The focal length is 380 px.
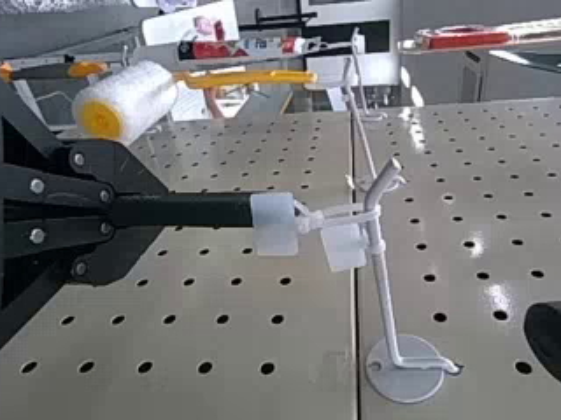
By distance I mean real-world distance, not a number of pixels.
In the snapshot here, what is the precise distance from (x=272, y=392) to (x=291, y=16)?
497.3 cm

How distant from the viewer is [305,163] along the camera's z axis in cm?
36.0

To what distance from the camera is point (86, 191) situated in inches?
4.83

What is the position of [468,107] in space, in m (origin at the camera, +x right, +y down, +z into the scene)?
(0.229, -0.125, 0.439)

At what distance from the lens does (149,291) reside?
232 millimetres

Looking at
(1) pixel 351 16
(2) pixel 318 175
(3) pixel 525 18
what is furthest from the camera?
(1) pixel 351 16

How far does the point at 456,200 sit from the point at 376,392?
167 mm

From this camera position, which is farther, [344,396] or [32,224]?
[344,396]

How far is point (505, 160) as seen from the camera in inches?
12.26

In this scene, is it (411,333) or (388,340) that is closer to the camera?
(388,340)

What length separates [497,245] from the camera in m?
0.22

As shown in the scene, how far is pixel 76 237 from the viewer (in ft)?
0.39

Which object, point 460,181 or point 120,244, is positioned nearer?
point 120,244

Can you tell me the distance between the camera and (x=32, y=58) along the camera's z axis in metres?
1.54

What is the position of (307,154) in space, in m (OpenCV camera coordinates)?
(0.028, -0.055, 0.379)

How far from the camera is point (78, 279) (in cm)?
12.6

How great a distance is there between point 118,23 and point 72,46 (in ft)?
1.44

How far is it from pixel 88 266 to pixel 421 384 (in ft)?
0.43

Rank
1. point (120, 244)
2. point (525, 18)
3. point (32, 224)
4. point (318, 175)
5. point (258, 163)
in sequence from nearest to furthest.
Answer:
point (32, 224) < point (120, 244) < point (318, 175) < point (258, 163) < point (525, 18)

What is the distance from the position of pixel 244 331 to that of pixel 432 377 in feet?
0.30

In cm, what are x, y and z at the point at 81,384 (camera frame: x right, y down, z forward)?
(-9.0, 7.9, 18.3)

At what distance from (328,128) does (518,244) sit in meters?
0.26

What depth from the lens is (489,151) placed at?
1.087 feet
